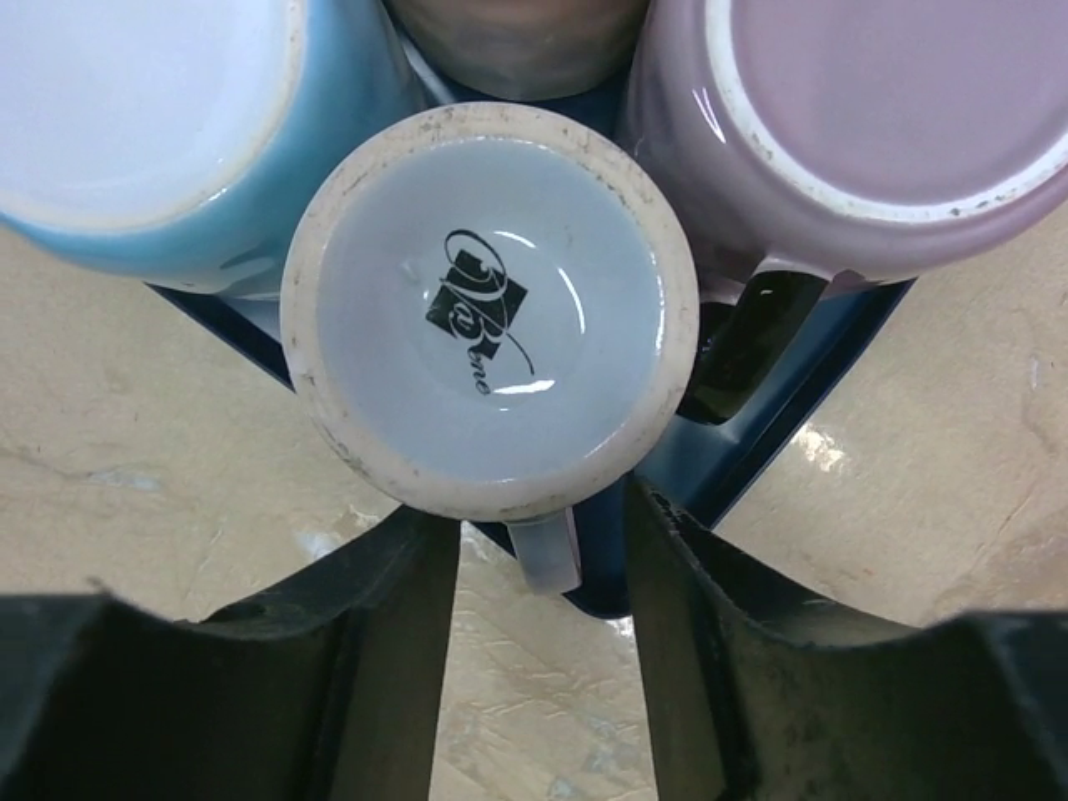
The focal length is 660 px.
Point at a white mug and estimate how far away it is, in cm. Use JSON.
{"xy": [491, 282], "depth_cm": 10.8}
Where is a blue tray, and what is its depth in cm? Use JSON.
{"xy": [703, 466], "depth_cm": 20.1}
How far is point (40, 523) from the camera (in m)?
0.21
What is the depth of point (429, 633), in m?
0.11
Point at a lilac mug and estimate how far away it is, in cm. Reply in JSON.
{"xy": [836, 146], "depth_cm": 10.7}
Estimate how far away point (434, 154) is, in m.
0.10
